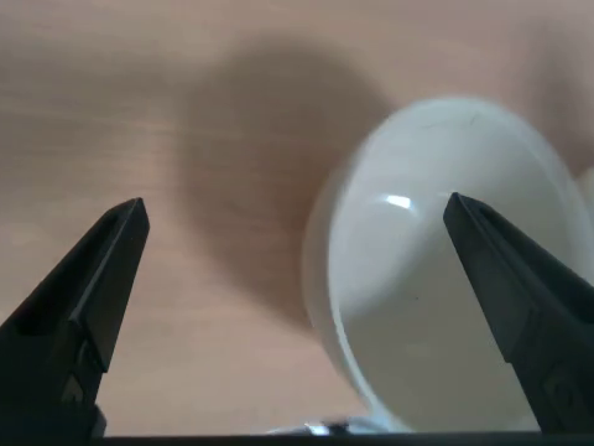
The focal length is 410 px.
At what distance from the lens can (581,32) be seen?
333 millimetres

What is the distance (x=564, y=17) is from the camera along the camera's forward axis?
1.063 feet

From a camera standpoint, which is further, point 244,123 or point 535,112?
point 535,112

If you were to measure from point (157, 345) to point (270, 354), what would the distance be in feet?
0.20

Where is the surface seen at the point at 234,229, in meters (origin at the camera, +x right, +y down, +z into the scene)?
(-0.034, 0.004, 0.215)

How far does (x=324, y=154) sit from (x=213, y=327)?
116 mm

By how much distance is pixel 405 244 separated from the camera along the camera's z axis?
0.24 meters

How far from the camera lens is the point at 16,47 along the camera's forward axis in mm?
172

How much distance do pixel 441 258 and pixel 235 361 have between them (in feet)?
0.42

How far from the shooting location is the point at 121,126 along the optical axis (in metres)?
0.19

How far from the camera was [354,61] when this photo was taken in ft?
0.80

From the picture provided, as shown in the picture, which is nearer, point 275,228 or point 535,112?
point 275,228

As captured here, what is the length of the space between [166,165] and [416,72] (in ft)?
0.56

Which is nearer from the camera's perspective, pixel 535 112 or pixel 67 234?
pixel 67 234

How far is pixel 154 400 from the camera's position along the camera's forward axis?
7.74 inches

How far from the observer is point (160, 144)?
19.9 centimetres

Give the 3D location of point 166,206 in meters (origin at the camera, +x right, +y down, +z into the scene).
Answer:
(-0.066, -0.008, 0.200)

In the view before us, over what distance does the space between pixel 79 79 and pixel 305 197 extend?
5.06 inches

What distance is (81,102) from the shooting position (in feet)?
0.60

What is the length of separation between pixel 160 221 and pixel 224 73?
0.08 m

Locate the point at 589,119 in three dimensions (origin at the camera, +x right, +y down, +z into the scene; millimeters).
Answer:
(233, -83, 338)
